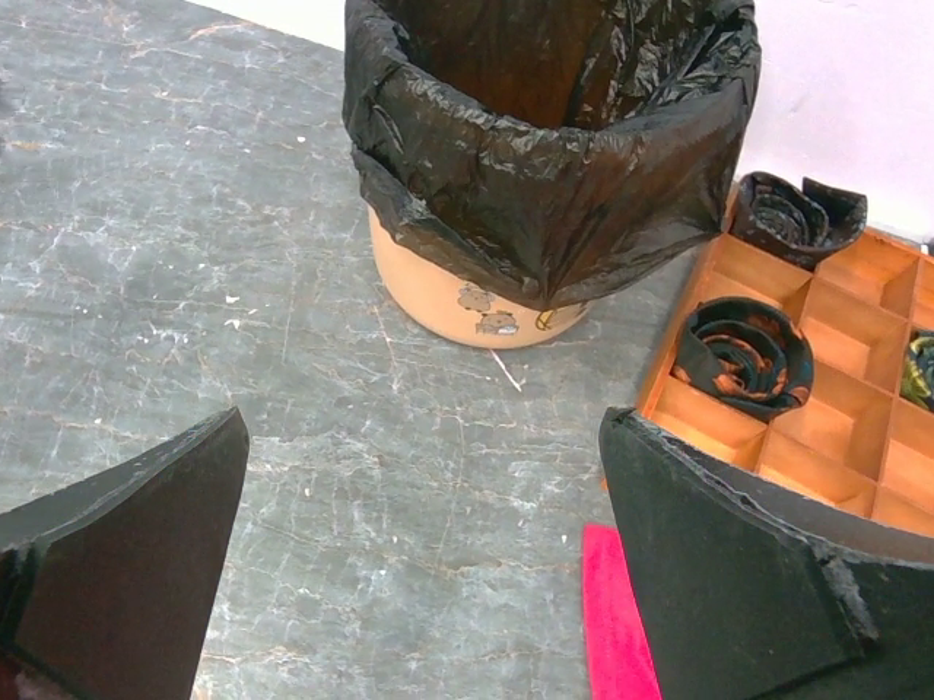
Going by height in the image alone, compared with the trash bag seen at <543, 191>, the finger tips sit lower.
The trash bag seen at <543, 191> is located 21.3 centimeters from the end effector's fingertips.
